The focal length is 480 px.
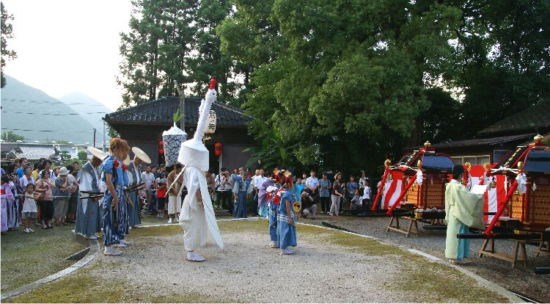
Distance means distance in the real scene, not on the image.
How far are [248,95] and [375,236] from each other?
12.8 metres

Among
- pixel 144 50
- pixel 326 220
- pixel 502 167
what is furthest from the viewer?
pixel 144 50

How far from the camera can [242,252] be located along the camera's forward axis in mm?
9031

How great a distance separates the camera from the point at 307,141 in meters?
20.1

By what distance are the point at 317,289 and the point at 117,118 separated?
61.8 ft

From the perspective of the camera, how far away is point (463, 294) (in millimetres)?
6176

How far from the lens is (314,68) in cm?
1898

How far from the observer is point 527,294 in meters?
6.48

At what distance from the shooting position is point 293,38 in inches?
736

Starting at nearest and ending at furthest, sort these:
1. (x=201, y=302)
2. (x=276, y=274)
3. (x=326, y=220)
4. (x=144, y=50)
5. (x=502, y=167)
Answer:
(x=201, y=302) < (x=276, y=274) < (x=502, y=167) < (x=326, y=220) < (x=144, y=50)

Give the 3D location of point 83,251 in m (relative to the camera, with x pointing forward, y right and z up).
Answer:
(9.06, -3.61, -1.88)

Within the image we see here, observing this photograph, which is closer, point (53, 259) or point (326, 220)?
point (53, 259)

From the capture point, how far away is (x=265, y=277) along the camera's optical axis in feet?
22.5

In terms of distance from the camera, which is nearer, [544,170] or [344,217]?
[544,170]

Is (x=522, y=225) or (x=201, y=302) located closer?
(x=201, y=302)

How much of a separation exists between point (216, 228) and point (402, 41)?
13206 mm

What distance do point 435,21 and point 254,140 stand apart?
11.1 metres

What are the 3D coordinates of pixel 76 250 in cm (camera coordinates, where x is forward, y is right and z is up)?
(970, -401, -198)

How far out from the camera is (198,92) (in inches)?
1176

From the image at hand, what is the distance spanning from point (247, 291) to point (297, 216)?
11.1 m

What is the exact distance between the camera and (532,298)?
628cm

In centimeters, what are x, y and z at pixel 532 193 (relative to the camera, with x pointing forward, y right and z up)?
(806, 432, -70)

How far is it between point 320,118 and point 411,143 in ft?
15.9
